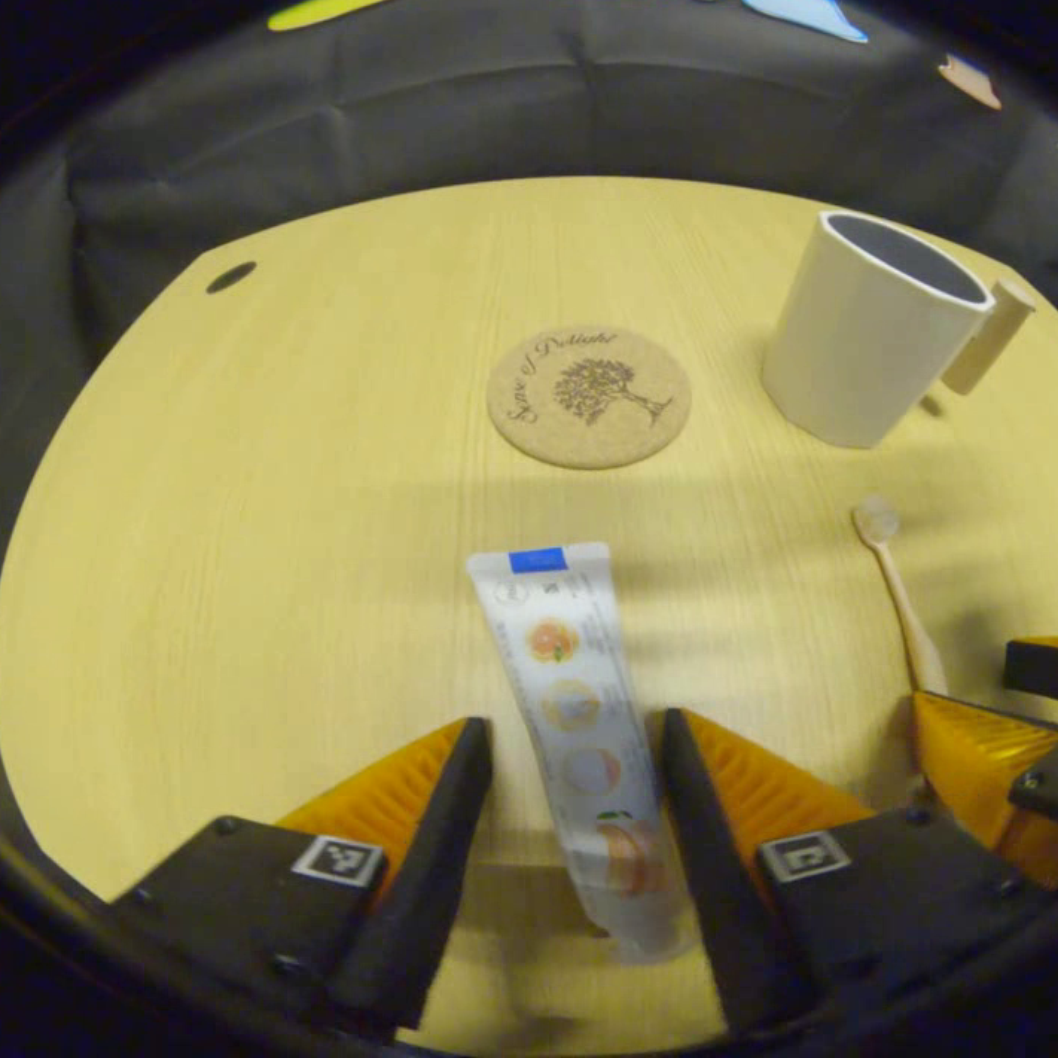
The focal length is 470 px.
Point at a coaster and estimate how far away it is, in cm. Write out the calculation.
Location: (590, 390)
Edge pixels: (488, 397), (689, 397)
Size in the image = 689 - 488 = 201 px
Physical size ≈ 9.7 cm
Depth = focal length × physical size / size in the image = 470 × 9.7 / 201 = 22.7 cm
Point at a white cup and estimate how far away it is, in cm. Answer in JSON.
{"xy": [893, 323], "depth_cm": 13.3}
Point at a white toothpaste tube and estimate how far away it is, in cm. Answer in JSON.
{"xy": [543, 587], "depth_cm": 17.4}
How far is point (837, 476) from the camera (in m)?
0.20
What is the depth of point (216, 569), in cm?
18.0
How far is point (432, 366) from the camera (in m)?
0.23
